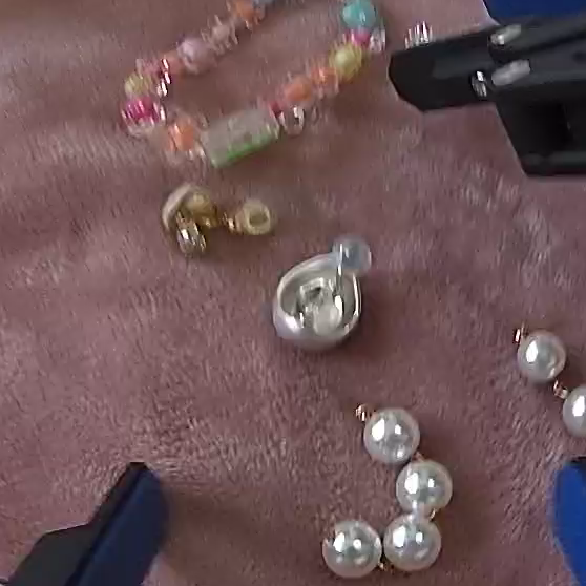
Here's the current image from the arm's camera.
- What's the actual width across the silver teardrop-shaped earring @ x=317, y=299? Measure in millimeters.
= 19
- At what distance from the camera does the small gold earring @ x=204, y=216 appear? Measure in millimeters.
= 151
